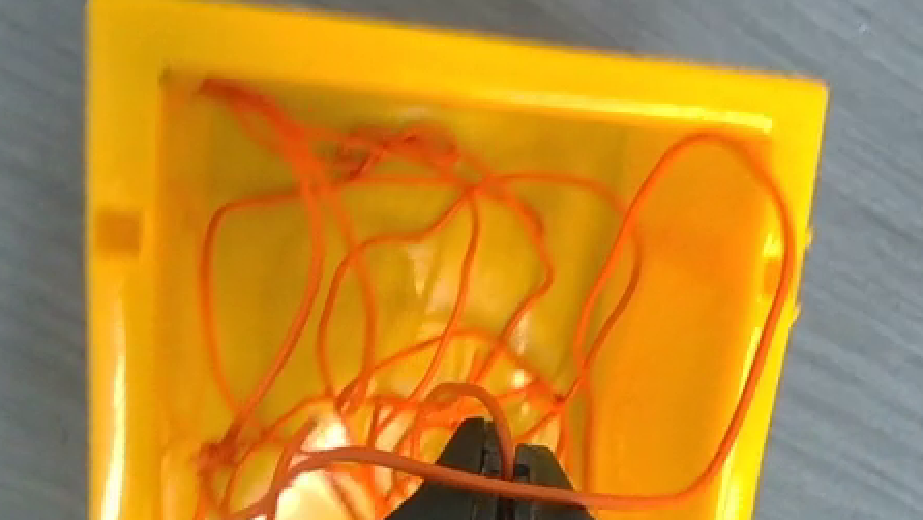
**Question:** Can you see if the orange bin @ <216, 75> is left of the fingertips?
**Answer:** Yes

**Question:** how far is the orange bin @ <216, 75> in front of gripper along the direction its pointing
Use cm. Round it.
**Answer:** About 4 centimeters

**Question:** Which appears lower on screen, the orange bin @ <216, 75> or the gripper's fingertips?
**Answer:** The gripper's fingertips

